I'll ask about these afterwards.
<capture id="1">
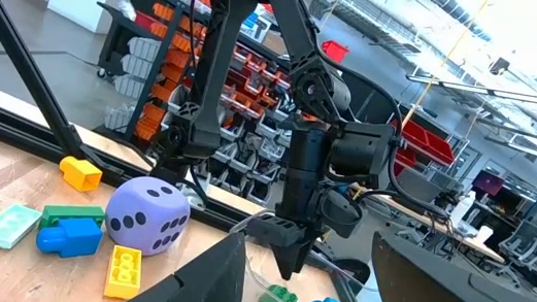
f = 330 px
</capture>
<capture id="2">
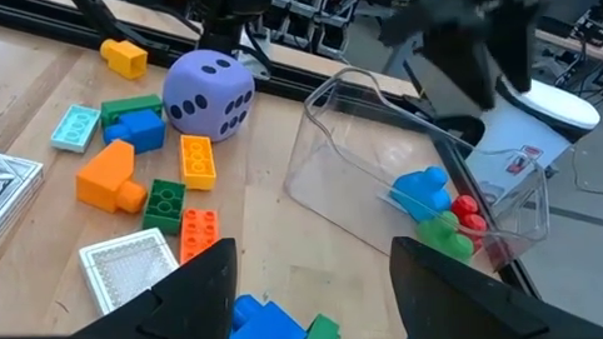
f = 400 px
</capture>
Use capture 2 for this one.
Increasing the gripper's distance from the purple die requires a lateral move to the right.
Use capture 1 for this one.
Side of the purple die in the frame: left.
